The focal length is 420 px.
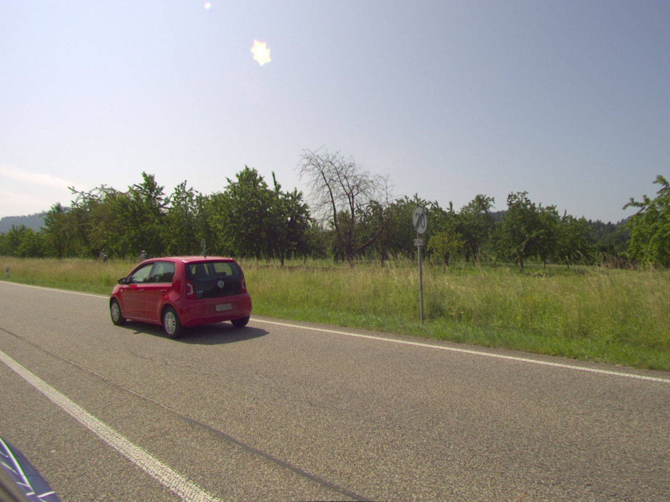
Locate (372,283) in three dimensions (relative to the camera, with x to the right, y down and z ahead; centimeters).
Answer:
(104, 88, 1164)

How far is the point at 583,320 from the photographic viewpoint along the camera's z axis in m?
7.72

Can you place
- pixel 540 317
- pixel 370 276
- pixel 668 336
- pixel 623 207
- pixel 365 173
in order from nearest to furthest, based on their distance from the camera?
pixel 668 336, pixel 540 317, pixel 370 276, pixel 623 207, pixel 365 173

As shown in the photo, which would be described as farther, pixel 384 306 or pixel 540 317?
pixel 384 306

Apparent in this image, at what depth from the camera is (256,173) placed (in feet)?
104

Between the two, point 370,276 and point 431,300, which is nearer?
point 431,300

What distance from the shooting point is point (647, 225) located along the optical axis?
1912cm

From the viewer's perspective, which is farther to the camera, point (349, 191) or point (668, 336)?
point (349, 191)

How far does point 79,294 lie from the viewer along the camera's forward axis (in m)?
17.5

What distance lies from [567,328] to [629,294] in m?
1.93

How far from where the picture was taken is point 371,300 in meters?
11.3

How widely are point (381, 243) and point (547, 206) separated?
18.4 m

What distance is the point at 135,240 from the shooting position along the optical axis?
39656 mm

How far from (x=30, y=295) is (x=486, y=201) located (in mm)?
41799

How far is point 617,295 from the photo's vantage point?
8.53 m

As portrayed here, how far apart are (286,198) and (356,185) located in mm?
7596

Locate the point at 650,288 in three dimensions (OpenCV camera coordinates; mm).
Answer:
(6589, 753, 8585)

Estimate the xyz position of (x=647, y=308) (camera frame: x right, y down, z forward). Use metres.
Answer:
(5.82, 1.03, 7.65)

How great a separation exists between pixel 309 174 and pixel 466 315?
28.4 metres

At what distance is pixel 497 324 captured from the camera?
8776 millimetres

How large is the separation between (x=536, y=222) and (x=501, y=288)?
31044 millimetres

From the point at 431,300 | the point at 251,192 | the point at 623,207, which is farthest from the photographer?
the point at 251,192

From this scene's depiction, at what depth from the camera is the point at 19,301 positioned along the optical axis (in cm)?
1487
